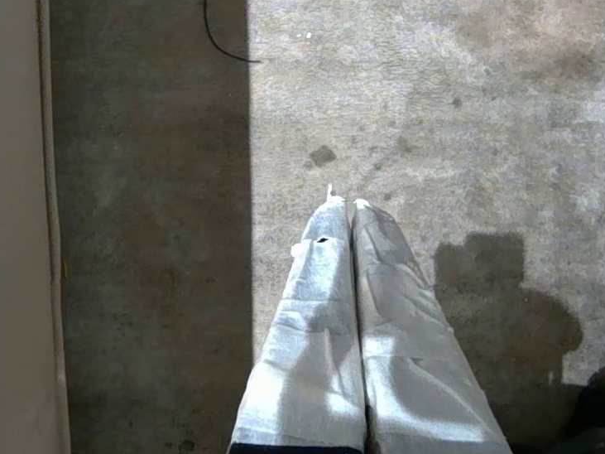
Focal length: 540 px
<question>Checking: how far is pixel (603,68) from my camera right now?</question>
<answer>20.5 inches</answer>
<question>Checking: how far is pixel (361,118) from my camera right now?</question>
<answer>20.6 inches</answer>
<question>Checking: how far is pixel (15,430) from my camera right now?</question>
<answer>12.0 inches</answer>
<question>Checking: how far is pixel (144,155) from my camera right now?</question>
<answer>20.6 inches</answer>
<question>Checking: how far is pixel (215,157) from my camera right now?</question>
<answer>20.7 inches</answer>
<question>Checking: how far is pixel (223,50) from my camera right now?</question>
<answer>20.3 inches</answer>
